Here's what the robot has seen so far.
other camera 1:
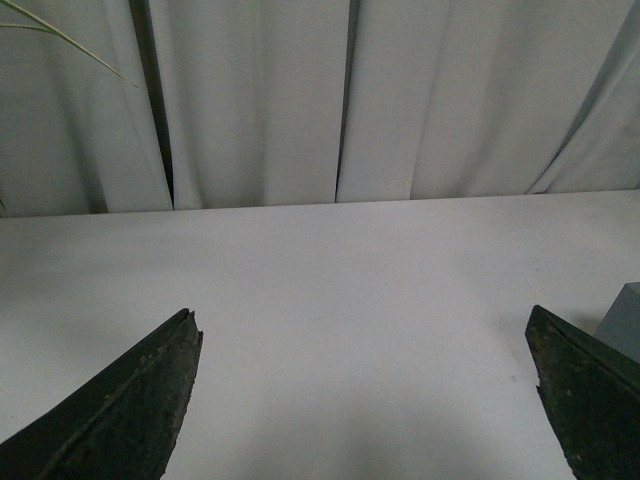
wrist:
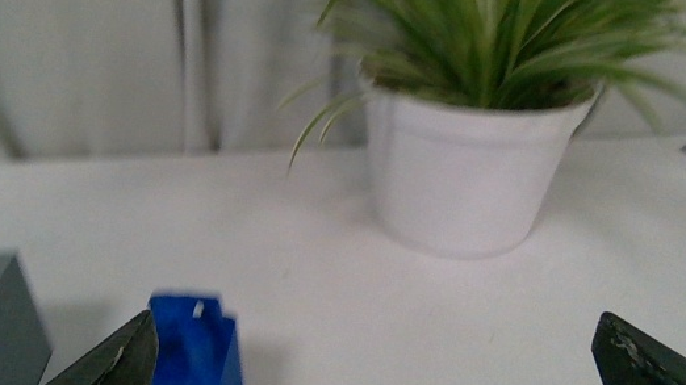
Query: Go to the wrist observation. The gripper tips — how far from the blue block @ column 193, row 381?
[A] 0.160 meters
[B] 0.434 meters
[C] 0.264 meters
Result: A
